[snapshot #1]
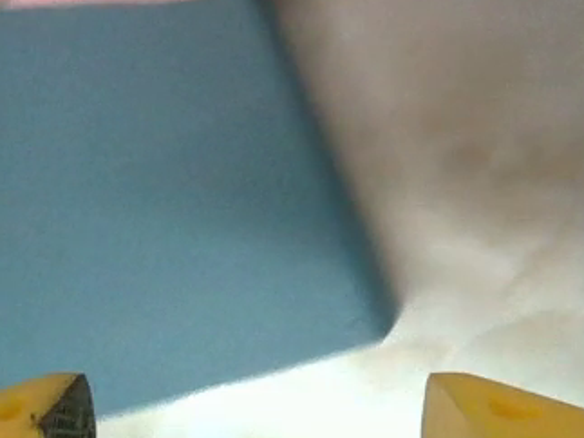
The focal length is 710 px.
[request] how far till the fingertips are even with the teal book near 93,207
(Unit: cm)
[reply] approximately 5.8 cm
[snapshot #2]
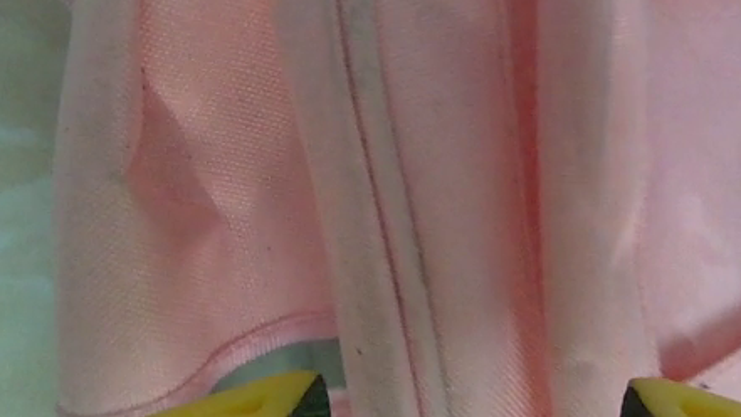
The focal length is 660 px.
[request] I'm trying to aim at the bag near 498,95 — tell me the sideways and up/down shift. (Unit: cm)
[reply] 0.4 cm right, 3.4 cm up
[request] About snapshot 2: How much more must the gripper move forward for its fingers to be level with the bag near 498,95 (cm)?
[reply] approximately 3.5 cm
